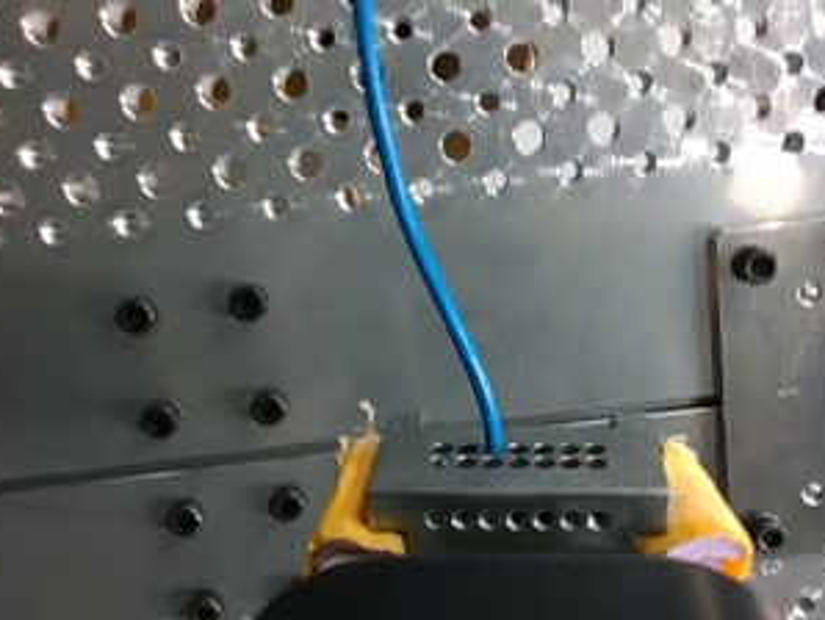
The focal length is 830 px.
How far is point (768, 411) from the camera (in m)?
0.242
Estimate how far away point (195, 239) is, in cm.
22.7
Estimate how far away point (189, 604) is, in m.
0.255
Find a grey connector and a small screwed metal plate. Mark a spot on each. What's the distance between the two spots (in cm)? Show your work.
Grey connector: at (521, 485), depth ≈ 10.9 cm
Small screwed metal plate: at (807, 375), depth ≈ 23.9 cm
Gap across the image ≈ 8.5 cm
Depth gap = 23.9 - 10.9 = 13.0 cm
Distance = √(gap across the image² + depth gap²) = √(8.5² + 13.0²) = 15.5 cm
